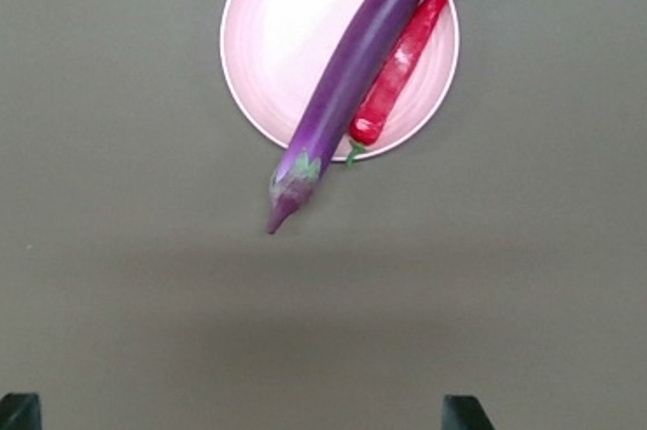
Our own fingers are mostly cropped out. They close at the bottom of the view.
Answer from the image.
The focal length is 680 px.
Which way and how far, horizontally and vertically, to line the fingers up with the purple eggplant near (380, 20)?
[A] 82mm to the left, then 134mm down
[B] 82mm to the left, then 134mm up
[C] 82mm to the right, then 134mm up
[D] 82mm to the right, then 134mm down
C
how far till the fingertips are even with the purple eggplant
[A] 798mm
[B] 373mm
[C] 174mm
B
